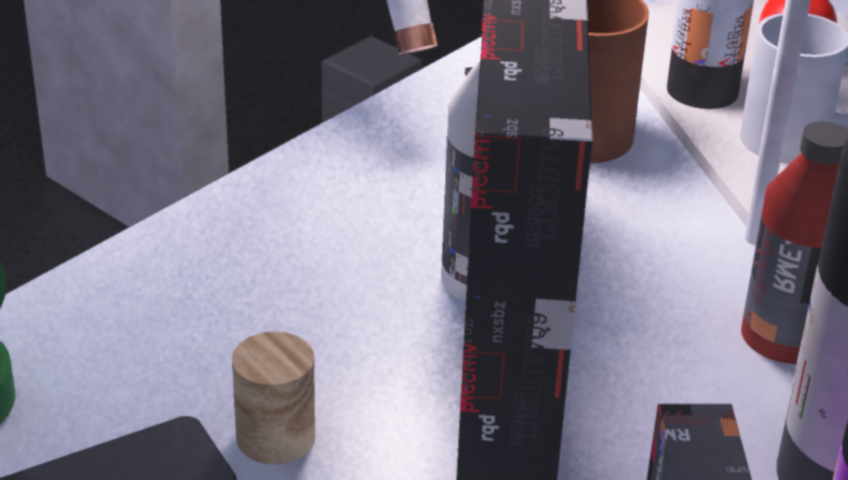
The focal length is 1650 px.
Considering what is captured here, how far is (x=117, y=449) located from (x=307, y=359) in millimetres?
131

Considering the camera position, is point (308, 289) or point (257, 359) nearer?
point (257, 359)

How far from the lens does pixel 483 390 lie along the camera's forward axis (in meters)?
0.886

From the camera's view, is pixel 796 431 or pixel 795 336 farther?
pixel 795 336

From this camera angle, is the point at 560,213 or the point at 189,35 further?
the point at 189,35

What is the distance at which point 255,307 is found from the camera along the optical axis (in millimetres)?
1140

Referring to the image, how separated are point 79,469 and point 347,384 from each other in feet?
0.602

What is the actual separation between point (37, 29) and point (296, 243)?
134.7 centimetres

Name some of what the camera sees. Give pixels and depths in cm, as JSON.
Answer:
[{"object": "cylinder", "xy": [274, 397], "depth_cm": 98.3}]

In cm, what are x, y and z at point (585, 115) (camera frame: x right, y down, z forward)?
(7.9, -6.1, 80.7)

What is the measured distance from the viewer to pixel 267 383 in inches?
38.49

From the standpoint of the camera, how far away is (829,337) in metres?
0.927

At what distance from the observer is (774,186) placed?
1.062m

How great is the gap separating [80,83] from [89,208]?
0.723 feet

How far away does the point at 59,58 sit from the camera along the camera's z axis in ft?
7.927

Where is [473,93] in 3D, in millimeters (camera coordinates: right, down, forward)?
(32, -95, 1070)

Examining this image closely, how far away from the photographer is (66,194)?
2561 mm

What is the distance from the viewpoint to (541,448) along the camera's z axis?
0.908 m
